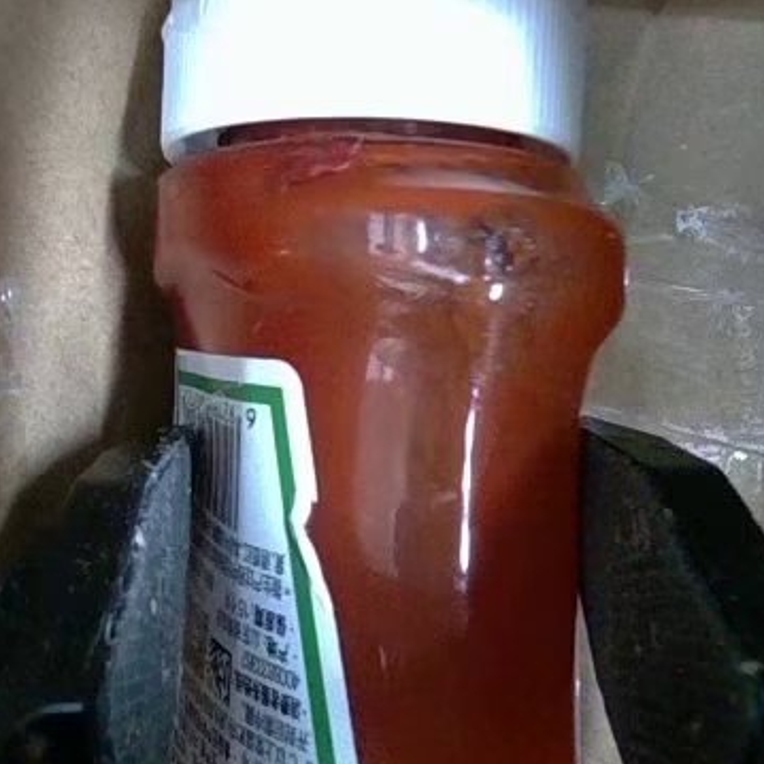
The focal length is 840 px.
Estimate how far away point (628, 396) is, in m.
0.115
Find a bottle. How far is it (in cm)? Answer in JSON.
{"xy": [390, 267], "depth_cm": 7.7}
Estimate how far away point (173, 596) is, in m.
0.082
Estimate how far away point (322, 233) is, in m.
0.078
